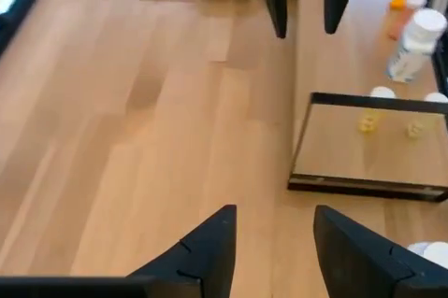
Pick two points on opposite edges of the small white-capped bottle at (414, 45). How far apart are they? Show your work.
True size ≈ 4.2 cm
Opposite edges: (401, 38), (431, 54)
Size in the image = √((431 - 401)² + (54 - 38)²) = 34 px
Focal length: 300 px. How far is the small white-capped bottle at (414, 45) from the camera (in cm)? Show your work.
Distance from the camera = focal length × true size / size in the image = 300 × 4.2 / 34 = 37.1 cm
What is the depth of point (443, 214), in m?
0.39
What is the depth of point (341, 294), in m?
0.08
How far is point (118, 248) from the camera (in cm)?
36.6
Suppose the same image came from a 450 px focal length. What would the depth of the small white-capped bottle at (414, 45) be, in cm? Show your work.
Distance from the camera = focal length × true size / size in the image = 450 × 4.2 / 34 = 55.6 cm
